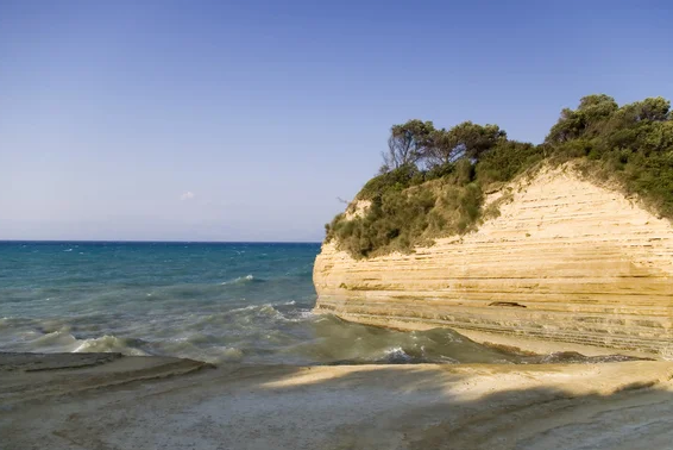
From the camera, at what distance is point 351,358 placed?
1684 centimetres

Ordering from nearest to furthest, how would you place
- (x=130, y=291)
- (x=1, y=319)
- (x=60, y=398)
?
(x=60, y=398) → (x=1, y=319) → (x=130, y=291)

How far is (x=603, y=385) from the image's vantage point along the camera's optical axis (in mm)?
10994

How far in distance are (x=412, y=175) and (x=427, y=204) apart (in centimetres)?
405

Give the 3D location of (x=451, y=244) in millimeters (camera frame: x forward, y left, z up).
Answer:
(21236, -5186, -889)

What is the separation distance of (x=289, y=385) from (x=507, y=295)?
1070 cm

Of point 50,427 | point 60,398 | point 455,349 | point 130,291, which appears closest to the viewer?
point 50,427

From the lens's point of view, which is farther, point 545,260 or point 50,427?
point 545,260

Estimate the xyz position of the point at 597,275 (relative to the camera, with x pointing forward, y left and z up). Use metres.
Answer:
(16.31, -9.08, -1.76)

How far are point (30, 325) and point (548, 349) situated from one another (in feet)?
76.6

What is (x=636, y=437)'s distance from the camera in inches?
313

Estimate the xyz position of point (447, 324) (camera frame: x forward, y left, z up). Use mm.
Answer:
(20259, -4800, -4287)

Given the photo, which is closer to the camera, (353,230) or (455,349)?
(455,349)

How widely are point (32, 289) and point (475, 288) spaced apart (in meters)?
34.6

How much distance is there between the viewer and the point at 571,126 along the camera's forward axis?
934 inches

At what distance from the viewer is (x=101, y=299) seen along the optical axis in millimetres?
32713

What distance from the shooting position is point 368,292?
24072 mm

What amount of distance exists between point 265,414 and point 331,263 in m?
17.9

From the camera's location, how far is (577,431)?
322 inches

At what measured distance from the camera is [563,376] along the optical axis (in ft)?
39.0

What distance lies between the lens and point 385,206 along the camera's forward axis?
2599 centimetres

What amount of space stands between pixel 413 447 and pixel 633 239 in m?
12.7

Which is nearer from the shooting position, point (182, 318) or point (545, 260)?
point (545, 260)
